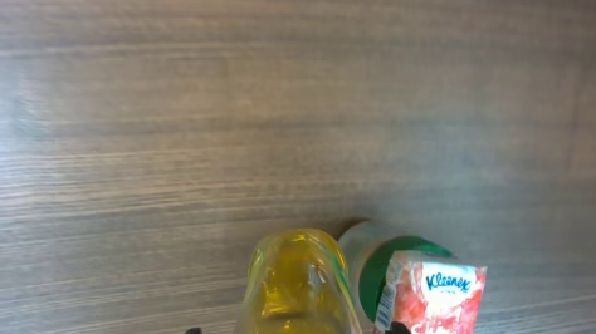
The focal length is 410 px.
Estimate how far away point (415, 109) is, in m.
0.328
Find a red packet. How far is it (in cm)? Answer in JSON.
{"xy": [431, 293], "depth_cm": 22.4}
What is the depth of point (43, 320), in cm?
28.2
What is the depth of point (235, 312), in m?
0.315
